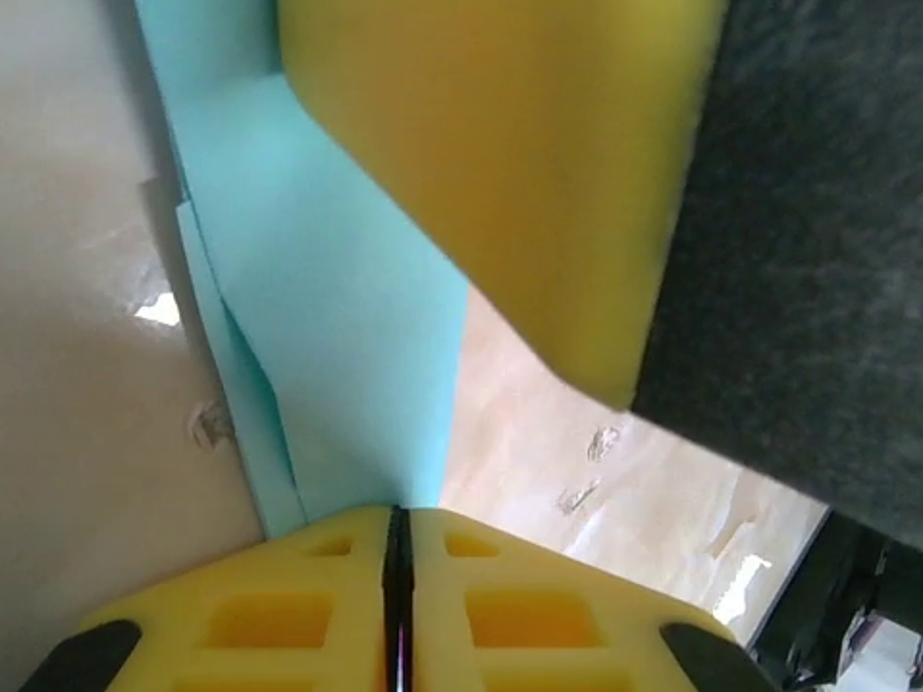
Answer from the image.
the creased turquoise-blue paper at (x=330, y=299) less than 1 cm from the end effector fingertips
No.
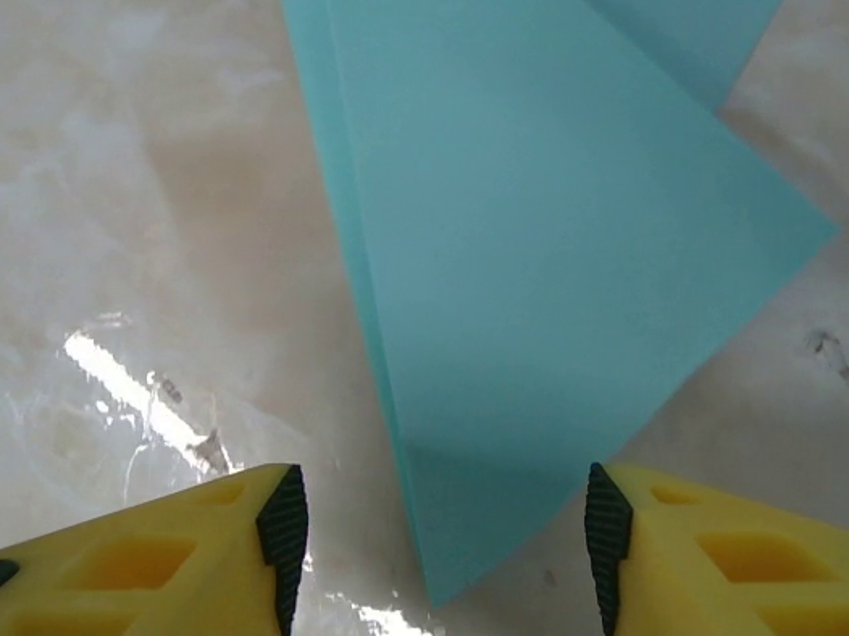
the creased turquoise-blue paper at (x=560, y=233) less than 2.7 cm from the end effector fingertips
No.
